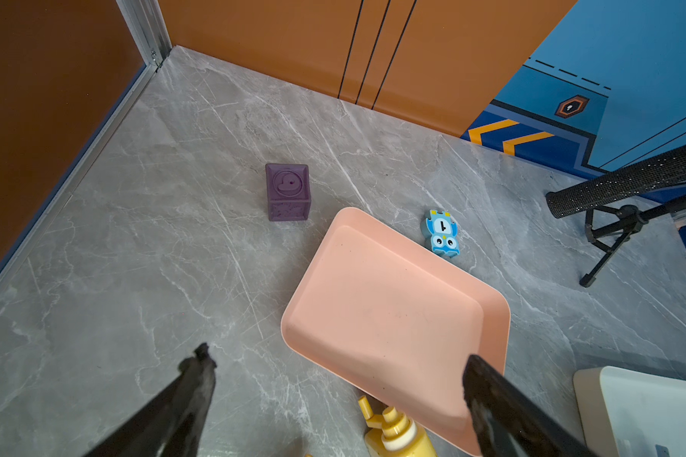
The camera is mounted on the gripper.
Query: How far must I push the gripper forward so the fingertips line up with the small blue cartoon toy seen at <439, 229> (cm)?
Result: 29.1 cm more.
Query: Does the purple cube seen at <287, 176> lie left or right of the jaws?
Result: Going by the photo, left.
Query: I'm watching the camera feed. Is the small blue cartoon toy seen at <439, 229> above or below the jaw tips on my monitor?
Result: The small blue cartoon toy seen at <439, 229> appears above the jaw tips in the shot.
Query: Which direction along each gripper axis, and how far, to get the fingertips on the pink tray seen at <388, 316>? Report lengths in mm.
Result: The gripper should go 63 mm to the right, 171 mm down and 193 mm forward.
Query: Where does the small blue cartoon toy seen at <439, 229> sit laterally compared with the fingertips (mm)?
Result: Should be 152 mm to the right.
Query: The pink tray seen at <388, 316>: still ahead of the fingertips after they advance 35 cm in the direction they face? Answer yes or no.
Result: no
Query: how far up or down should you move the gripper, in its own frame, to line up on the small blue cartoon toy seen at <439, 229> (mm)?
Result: The gripper should go 98 mm down.
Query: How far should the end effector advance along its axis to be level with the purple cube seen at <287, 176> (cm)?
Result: 26.1 cm or so.
